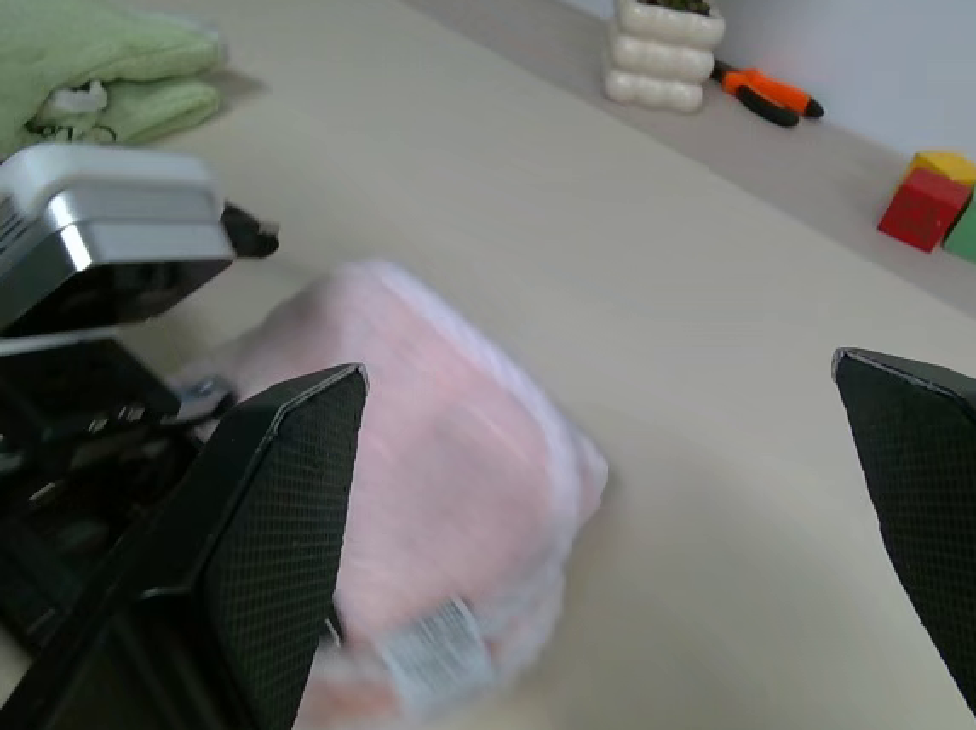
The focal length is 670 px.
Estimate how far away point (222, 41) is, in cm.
43.6
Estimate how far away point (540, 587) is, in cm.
19.7
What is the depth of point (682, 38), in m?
0.54
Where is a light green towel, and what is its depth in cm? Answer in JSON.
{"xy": [65, 41], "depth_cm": 36.9}
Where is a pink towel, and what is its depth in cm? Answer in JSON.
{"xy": [479, 487], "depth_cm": 19.7}
